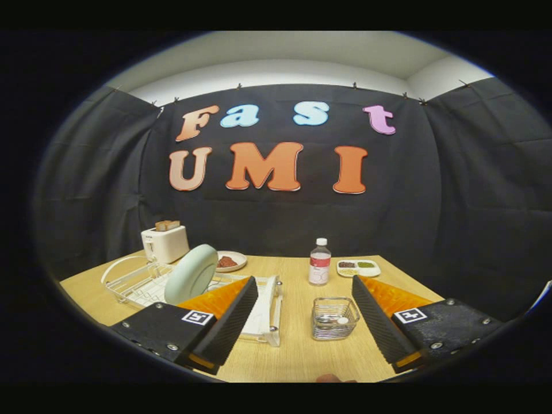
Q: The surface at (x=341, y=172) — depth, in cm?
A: 78.5 centimetres
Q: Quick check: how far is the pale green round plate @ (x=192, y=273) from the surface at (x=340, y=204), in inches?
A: 26.9 inches
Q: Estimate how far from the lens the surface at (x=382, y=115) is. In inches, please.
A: 29.3 inches
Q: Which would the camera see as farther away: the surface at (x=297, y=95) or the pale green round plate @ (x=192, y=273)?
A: the surface at (x=297, y=95)
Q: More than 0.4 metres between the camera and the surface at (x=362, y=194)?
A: yes
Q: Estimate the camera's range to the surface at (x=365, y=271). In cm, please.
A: 55.8 centimetres
